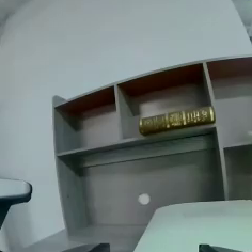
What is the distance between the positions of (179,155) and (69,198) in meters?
0.49

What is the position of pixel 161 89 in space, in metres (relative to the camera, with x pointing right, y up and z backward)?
(0.141, 0.152, -0.653)

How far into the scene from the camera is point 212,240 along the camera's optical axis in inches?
6.11

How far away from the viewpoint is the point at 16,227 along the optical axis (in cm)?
92.4

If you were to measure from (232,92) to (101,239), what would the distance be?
0.73 m

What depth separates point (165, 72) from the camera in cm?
53.9

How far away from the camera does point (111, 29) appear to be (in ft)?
2.82

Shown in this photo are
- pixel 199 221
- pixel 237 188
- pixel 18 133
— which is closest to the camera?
pixel 199 221

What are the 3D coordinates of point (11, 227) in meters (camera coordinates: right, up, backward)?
(-0.908, -0.700, -0.955)

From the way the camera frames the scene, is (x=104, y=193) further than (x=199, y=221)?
Yes

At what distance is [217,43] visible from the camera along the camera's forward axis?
2.033ft

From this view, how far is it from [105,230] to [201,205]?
0.43m

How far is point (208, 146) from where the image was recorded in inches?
20.65

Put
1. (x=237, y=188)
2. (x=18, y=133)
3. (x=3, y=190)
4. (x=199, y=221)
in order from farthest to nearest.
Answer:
(x=18, y=133) → (x=237, y=188) → (x=199, y=221) → (x=3, y=190)

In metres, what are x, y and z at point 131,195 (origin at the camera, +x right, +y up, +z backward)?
(0.019, -0.283, -0.615)

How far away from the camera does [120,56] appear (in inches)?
31.27

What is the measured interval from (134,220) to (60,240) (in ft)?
1.00

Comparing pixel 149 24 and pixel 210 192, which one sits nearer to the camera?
pixel 210 192

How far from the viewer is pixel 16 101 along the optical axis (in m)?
1.10

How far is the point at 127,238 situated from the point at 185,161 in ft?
1.14

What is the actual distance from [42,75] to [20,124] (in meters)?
0.34

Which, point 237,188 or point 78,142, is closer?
point 237,188

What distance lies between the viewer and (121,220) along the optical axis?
24.09 inches
